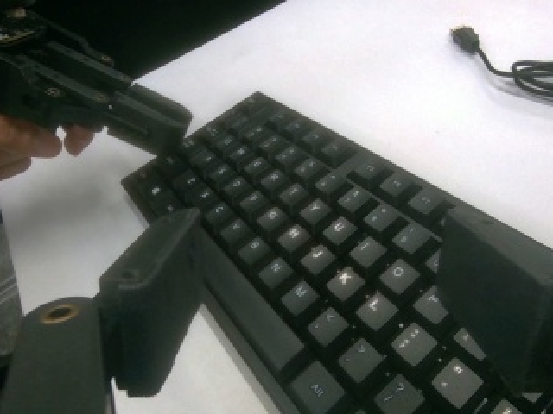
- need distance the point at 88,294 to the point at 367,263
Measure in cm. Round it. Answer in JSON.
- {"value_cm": 17}
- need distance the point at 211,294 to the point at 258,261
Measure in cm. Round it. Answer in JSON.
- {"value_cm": 3}
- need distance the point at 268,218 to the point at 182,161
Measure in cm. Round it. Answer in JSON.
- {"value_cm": 9}
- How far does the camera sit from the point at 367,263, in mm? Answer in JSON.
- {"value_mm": 171}
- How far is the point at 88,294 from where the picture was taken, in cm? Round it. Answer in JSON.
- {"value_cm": 23}
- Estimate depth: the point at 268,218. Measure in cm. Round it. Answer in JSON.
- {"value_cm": 20}
